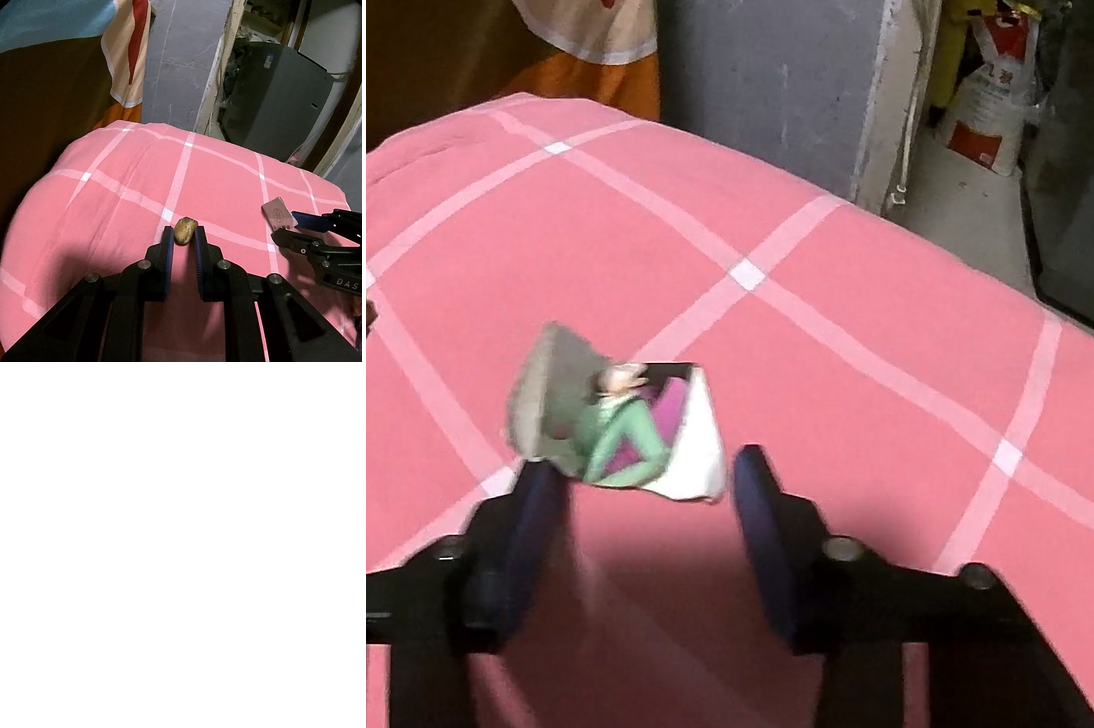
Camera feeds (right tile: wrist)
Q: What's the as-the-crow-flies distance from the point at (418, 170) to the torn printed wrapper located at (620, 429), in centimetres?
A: 15.5 cm
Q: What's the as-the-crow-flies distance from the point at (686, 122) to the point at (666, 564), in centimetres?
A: 60.3 cm
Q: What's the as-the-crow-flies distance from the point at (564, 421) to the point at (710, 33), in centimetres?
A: 53.4 cm
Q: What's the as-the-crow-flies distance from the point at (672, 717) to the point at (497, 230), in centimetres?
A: 16.6 cm
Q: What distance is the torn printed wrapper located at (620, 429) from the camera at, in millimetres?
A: 120 mm
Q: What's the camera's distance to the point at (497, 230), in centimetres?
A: 15.6 cm
